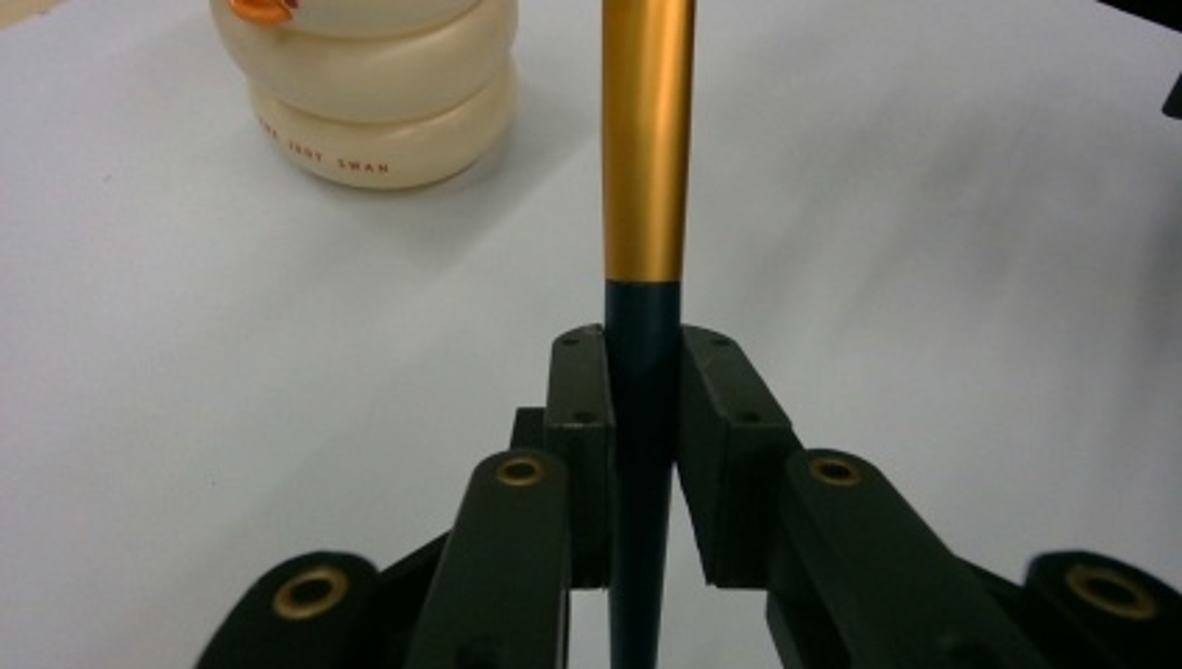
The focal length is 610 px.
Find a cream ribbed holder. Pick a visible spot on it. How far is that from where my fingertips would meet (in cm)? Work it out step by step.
Where the fingertips would meet: pixel (642, 375), depth ≈ 11.4 cm
Cream ribbed holder: pixel (369, 96), depth ≈ 19.3 cm
Ahead = object depth − fingertip depth = 19.3 − 11.4 = 7.9 cm
Right of the fingertips ≈ -8.1 cm
Down from the fingertips ≈ -8.4 cm
Distance = √(ahead² + right² + down²) = √(7.9² + (-8.1)² + (-8.4)²) = 14.1 cm
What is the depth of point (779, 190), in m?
0.263
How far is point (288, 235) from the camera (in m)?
0.225
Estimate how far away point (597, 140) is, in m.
0.266
